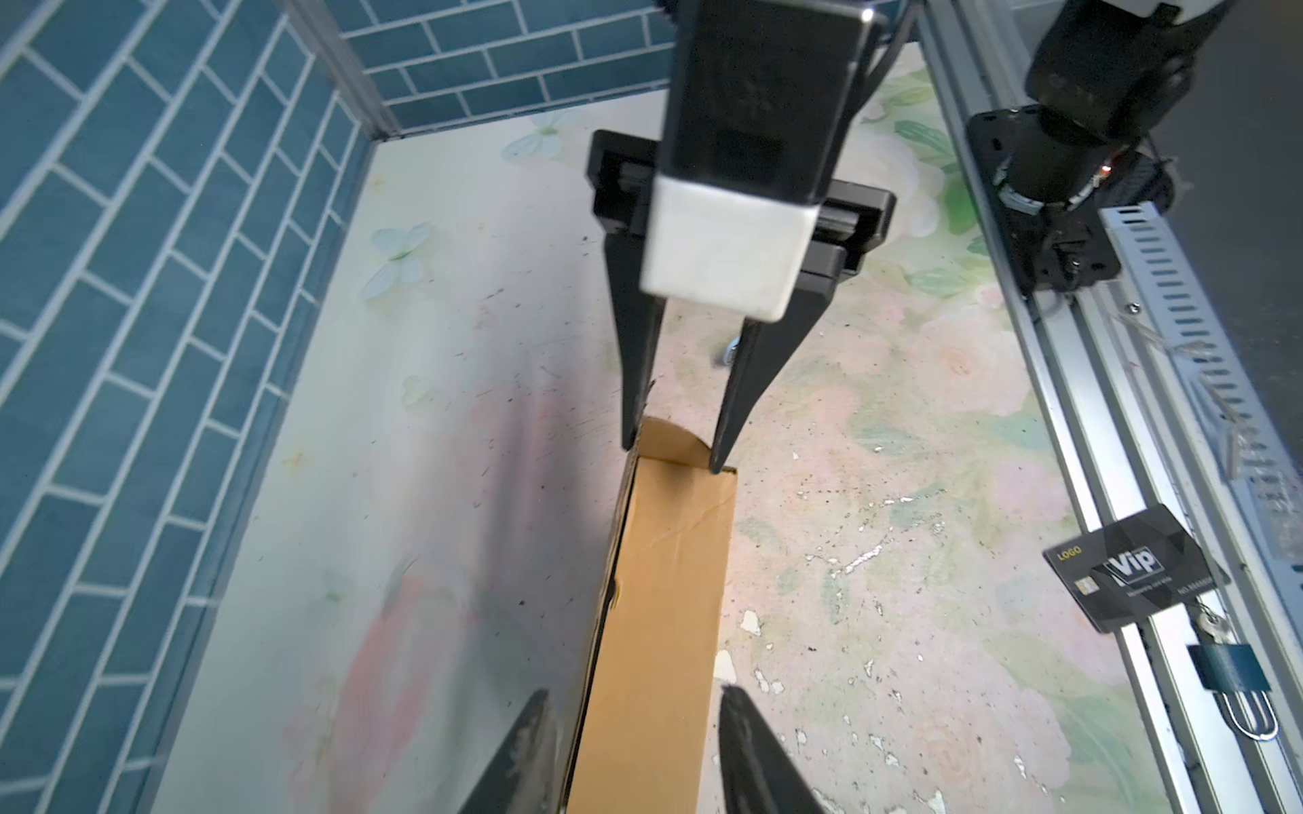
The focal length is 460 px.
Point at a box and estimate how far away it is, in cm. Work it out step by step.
Pixel: (645, 710)
Edges: (597, 614), (717, 632)
Size in the image = √((717 − 597)² + (632 − 614)²) = 121 px
Physical size ≈ 5.0 cm
Distance from the camera = focal length × physical size / size in the image = 460 × 5.0 / 121 = 19.0 cm
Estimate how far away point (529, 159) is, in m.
0.573
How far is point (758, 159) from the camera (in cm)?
8.3
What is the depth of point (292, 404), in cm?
49.9
